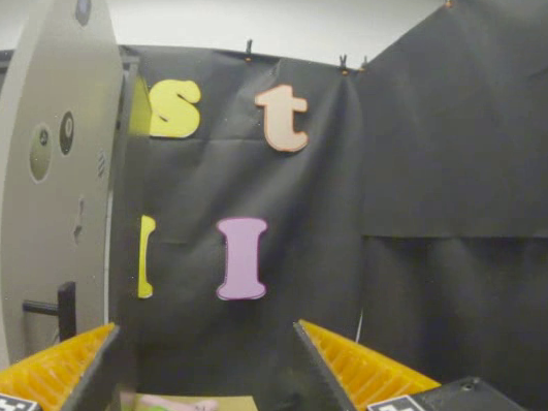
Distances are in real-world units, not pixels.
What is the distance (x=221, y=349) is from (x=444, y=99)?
102.9cm

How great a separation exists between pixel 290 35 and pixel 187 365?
5.301ft

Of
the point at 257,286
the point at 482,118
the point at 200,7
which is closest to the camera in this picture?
the point at 482,118

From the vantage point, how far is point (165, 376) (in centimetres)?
84.9

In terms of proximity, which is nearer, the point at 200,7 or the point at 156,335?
the point at 156,335

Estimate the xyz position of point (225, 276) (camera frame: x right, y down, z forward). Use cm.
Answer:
(-13.5, 23.4, 94.8)

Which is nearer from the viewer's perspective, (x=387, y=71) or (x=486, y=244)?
(x=486, y=244)

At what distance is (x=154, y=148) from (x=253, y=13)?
1061mm

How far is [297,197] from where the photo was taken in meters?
1.042

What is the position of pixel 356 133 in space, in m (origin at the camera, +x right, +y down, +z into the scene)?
(0.296, -0.282, 1.137)

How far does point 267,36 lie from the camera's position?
1415 mm

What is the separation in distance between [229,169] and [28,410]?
3.167 ft

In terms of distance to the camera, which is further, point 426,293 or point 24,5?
point 24,5

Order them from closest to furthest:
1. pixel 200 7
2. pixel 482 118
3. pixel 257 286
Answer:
1. pixel 482 118
2. pixel 257 286
3. pixel 200 7

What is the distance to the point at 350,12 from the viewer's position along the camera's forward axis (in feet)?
5.104

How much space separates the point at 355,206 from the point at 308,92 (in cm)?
48.8

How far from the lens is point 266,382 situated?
37.25 inches

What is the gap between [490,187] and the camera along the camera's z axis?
65.9cm

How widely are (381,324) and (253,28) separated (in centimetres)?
151.0

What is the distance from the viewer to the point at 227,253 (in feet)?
3.152

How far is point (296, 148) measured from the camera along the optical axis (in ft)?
3.499

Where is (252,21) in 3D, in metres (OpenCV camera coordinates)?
(-0.057, -1.023, 1.419)

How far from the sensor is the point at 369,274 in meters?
1.060
